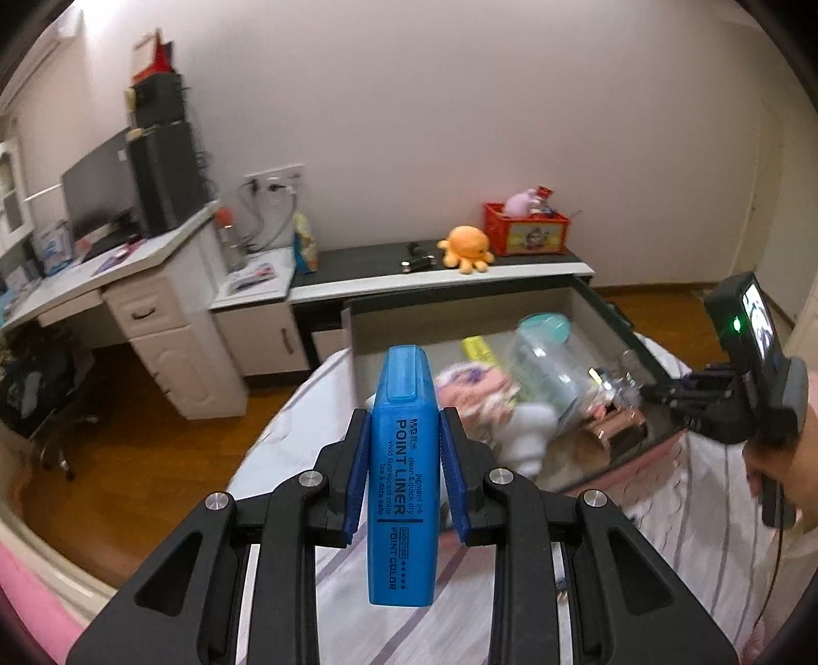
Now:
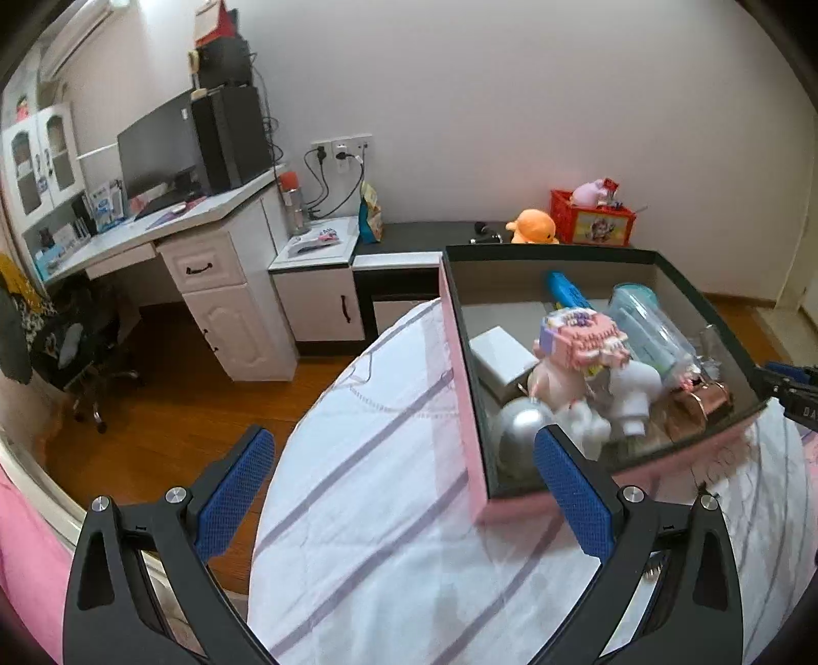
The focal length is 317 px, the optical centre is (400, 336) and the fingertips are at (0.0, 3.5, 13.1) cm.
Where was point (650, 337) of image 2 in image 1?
[549, 374]
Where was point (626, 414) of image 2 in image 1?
[517, 457]
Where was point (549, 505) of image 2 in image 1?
[452, 541]
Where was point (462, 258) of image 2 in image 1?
[366, 309]
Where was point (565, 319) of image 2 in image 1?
[455, 375]
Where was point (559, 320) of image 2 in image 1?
[447, 378]
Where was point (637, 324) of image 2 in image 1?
[536, 363]
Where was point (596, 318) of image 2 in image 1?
[488, 372]
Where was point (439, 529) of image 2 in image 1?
[352, 564]
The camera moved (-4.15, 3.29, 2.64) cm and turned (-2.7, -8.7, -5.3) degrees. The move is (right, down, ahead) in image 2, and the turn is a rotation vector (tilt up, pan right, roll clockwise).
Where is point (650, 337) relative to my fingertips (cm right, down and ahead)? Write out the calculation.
Match in image 1: (549, 374)
Lens distortion: too large to triangulate
Estimated depth ≈ 19.2 cm
Right of the camera ≈ 19.7 cm
Down from the camera ≈ 0.0 cm
Offset = (right, down, depth) - fingertips = (19.7, 0.0, 19.2) - (0.0, 3.5, 13.1) = (19.7, -3.5, 6.1) cm
Between the fingers? no
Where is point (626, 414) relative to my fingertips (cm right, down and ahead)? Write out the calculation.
Match in image 1: (517, 457)
Lens distortion: too large to triangulate
Estimated depth ≈ 16.1 cm
Right of the camera ≈ 14.5 cm
Down from the camera ≈ 5.0 cm
Offset = (right, down, depth) - fingertips = (14.5, 5.0, 16.1) - (0.0, 3.5, 13.1) = (14.5, 1.5, 3.0) cm
Between the fingers? no
